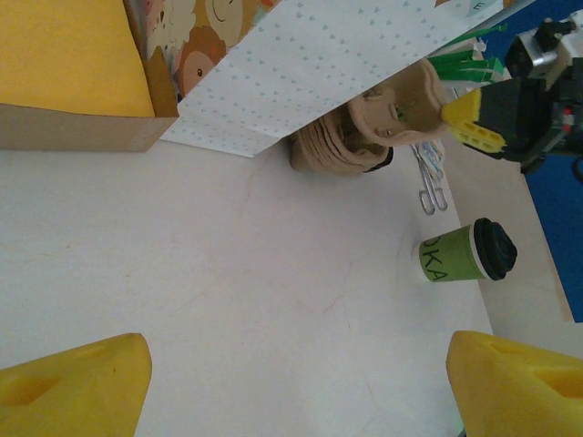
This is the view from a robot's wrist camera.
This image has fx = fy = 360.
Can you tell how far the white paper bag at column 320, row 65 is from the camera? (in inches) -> Around 9.6 inches.
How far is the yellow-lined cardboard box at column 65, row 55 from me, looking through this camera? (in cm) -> Around 24.6 centimetres.
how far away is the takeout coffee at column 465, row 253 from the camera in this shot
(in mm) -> Around 483 millimetres.
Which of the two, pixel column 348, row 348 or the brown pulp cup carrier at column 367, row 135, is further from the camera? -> Pixel column 348, row 348.
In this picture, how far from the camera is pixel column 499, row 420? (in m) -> Around 0.072 metres.
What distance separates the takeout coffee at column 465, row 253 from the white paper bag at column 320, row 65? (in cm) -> Around 35.7 centimetres.
